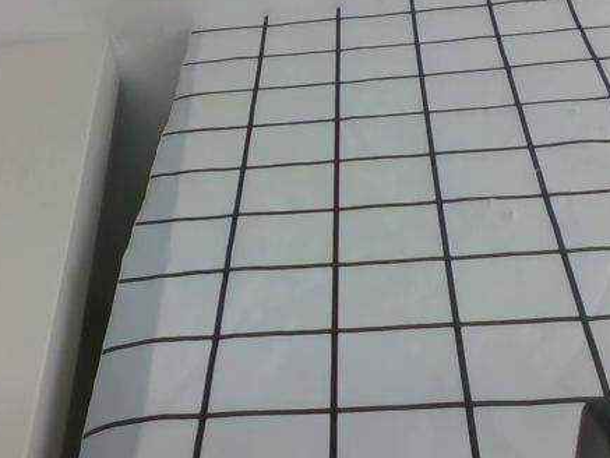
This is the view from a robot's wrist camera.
From the camera's viewpoint, the closer of point x=599, y=108 and point x=550, y=401 is point x=550, y=401.
Point x=452, y=295 appears at a camera distance of 35 cm.
The z-distance from the camera to point x=236, y=432 is 31 cm.
The camera is separated from point x=35, y=418 by 33 cm.
Comparing point x=162, y=447 and point x=392, y=55, the more distant object is point x=392, y=55.
The distance separating point x=599, y=108 and point x=35, y=418 is roughly 31 cm.
